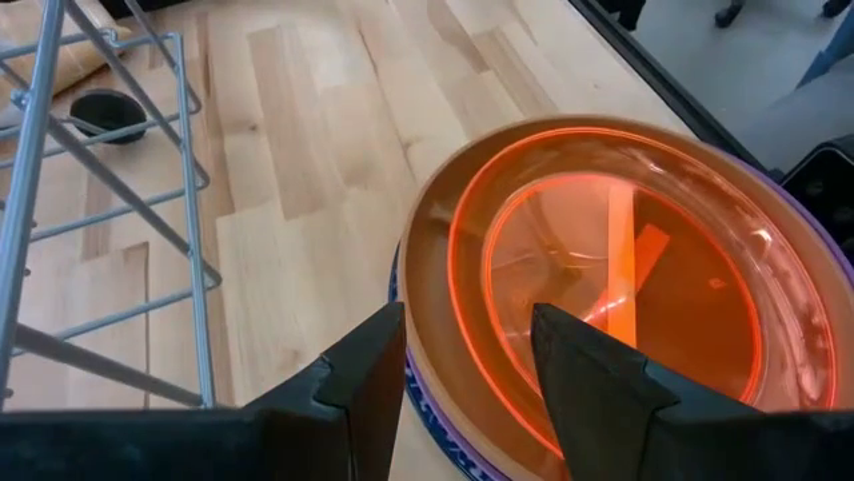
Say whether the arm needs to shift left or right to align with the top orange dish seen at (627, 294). right
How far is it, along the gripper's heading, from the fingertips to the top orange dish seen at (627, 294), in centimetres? about 6.8 cm
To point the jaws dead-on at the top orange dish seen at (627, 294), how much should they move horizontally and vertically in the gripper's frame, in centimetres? right 7.3 cm; down 2.6 cm
